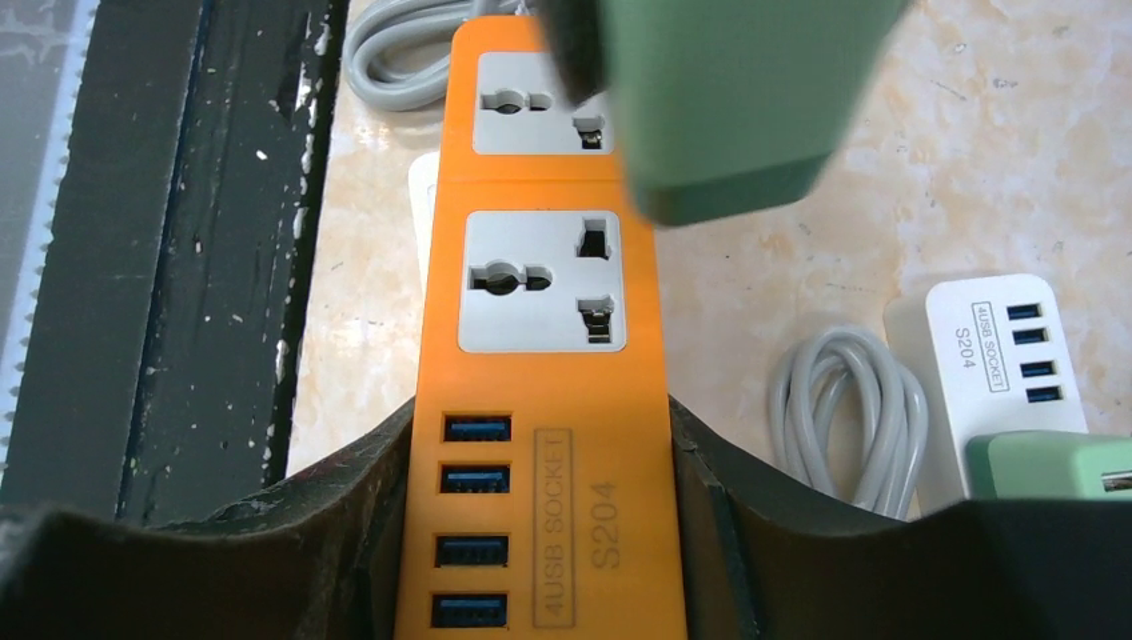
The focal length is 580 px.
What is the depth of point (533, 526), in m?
0.10
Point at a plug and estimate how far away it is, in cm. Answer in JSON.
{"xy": [734, 95], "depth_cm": 4.8}
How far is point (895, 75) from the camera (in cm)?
26.3
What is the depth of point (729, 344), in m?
0.25
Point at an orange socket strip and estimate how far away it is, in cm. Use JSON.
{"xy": [541, 402], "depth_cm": 10.9}
